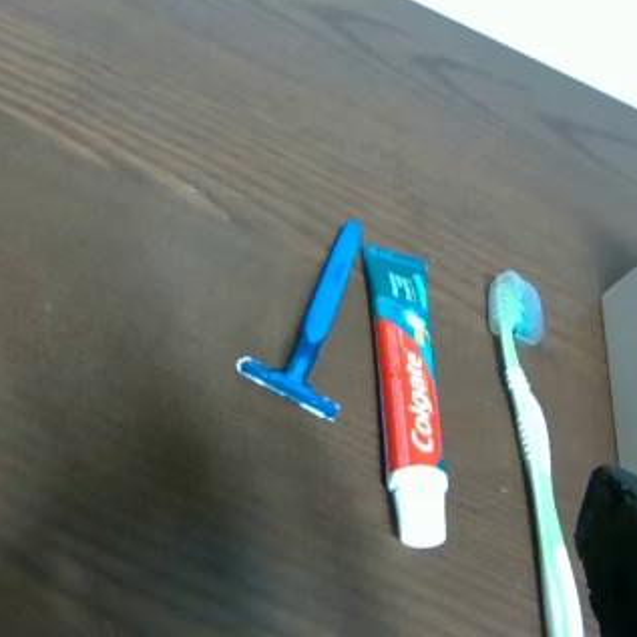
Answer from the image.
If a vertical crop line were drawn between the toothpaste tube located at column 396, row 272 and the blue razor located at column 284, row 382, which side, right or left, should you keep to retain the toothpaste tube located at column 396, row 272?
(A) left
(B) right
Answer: B
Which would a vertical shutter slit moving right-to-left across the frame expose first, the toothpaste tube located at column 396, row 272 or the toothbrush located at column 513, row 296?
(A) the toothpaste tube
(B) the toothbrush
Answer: B
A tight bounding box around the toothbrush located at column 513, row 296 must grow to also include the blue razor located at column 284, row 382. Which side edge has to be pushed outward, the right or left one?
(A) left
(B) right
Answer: A
